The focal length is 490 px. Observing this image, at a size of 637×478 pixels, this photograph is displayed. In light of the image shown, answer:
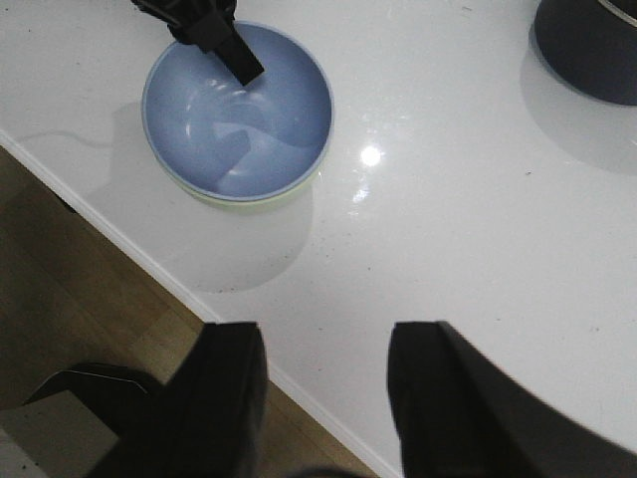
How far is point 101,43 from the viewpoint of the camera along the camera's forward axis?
1.493ft

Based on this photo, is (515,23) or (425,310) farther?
(515,23)

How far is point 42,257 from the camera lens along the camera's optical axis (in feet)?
3.80

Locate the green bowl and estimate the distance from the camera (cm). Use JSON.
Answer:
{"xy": [239, 201], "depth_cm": 33.7}

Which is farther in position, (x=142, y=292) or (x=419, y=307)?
(x=142, y=292)

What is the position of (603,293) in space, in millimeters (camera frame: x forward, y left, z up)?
(387, -226, -51)

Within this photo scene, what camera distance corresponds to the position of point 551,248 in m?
0.40

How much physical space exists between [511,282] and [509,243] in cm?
3.3

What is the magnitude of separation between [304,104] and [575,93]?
0.878 feet

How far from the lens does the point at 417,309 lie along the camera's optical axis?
374 mm

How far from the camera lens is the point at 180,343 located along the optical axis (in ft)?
3.60

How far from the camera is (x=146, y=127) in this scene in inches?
13.21

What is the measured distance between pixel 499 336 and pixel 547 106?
0.23m

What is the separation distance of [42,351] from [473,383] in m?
1.20

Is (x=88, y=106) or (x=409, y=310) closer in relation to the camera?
(x=409, y=310)

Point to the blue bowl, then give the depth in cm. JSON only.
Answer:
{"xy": [249, 119], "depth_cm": 40.2}

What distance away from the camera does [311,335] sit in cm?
36.1

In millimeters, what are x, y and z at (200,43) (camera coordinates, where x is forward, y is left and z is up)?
(323, 75, 121)

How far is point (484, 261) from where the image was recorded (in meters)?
0.39
